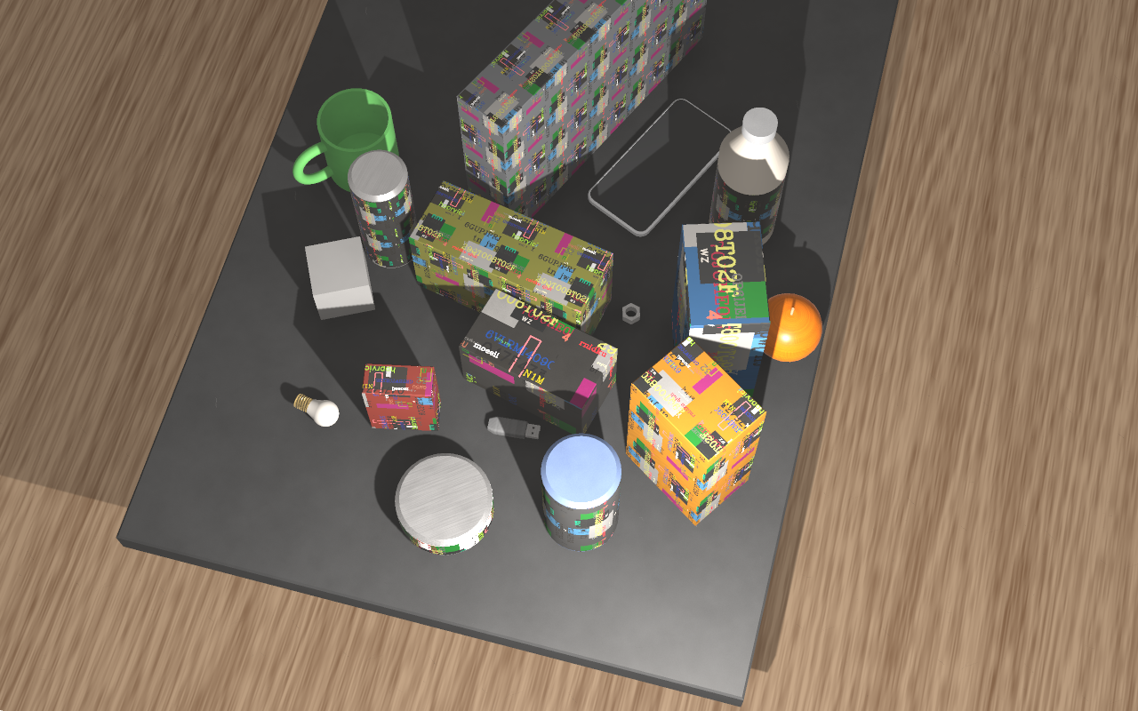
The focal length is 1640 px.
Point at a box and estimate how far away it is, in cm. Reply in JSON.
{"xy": [508, 259], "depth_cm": 145.3}
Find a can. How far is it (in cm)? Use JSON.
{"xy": [444, 504], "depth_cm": 142.2}
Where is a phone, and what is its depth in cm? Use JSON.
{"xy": [659, 167], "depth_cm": 159.1}
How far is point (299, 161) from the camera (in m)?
1.53
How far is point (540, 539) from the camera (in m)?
1.45
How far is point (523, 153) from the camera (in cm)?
145.9
